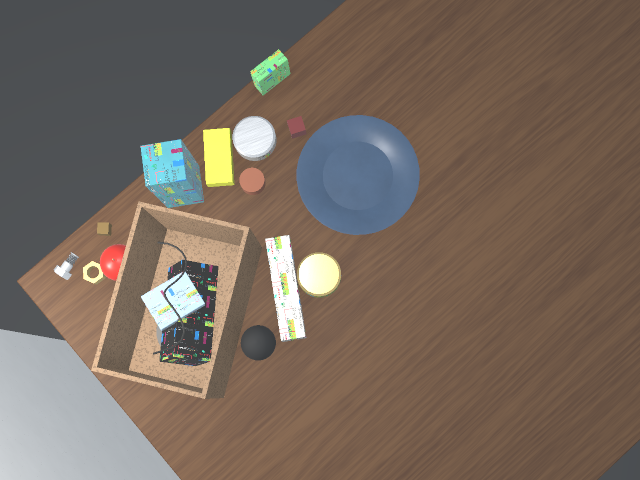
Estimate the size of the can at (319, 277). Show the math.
Physical span ≈ 8.6 cm
Opposite edges: (319, 252), (319, 297)
Apparent span = 297 - 252 = 45 px
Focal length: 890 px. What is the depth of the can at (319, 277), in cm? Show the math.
Distance = focal length * physical span / apparent span = 890 * 8.6 / 45 = 170.1 cm
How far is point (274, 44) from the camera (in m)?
2.817
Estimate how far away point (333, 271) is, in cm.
169.9
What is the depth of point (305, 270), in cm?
170.2
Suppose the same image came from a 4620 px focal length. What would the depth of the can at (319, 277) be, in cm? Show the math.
Distance = focal length * physical span / apparent span = 4620 * 8.6 / 45 = 882.9 cm
